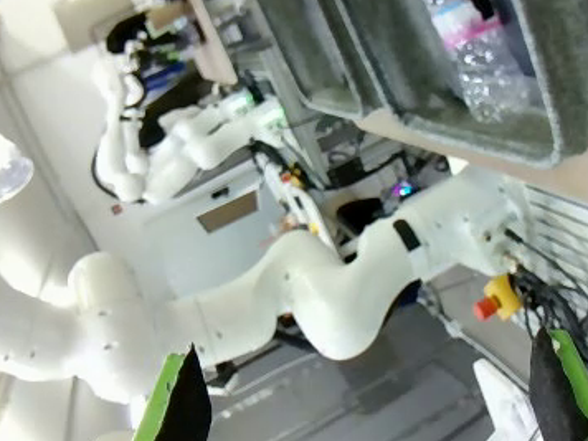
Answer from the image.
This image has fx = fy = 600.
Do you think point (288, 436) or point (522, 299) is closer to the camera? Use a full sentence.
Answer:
Of the two, point (288, 436) and point (522, 299), the one nearest the camera is point (522, 299).
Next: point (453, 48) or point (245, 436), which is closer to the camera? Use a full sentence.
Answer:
In this photo, of point (453, 48) and point (245, 436), the one closer to the camera is point (453, 48).
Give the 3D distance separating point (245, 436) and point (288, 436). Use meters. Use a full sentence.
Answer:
In the real scene, point (245, 436) and point (288, 436) are separated by 0.35 meters, point to point.
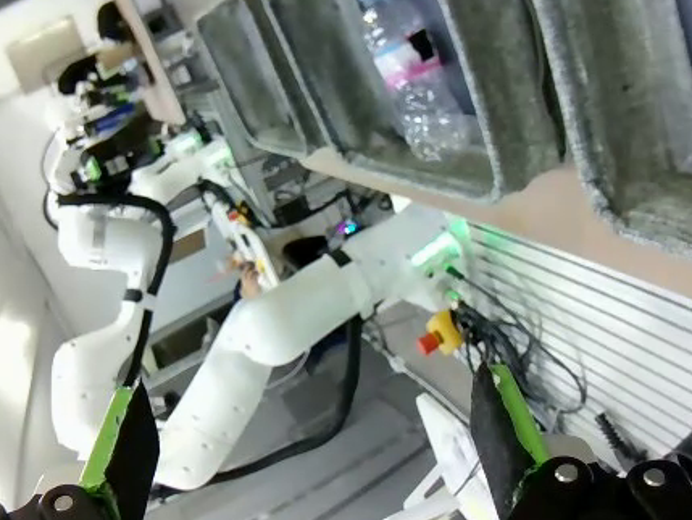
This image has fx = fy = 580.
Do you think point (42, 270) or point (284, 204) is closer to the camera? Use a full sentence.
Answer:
Of the two, point (42, 270) and point (284, 204), the one nearest the camera is point (284, 204).
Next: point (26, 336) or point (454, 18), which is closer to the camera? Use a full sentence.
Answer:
In this photo, of point (26, 336) and point (454, 18), the one closer to the camera is point (454, 18).
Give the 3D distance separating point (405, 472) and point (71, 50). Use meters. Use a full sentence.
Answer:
In the real scene, point (405, 472) and point (71, 50) are separated by 4.81 meters, point to point.
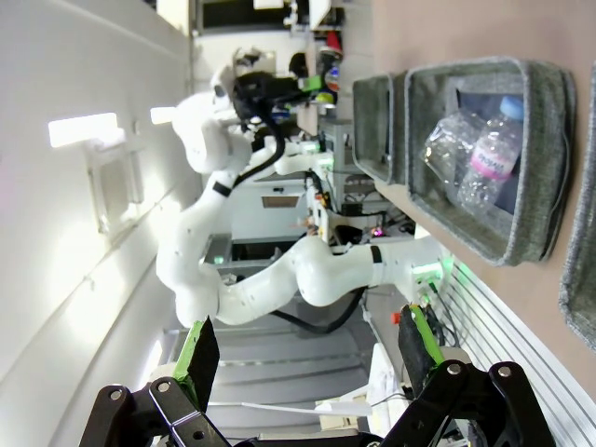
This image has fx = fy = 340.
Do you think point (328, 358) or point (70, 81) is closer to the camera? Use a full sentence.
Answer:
Of the two, point (328, 358) and point (70, 81), the one nearest the camera is point (70, 81).
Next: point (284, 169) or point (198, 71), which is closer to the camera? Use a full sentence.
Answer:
In this photo, of point (284, 169) and point (198, 71), the one closer to the camera is point (284, 169).
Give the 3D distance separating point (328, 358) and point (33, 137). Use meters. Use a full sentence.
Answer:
In the real scene, point (328, 358) and point (33, 137) are separated by 3.70 meters, point to point.
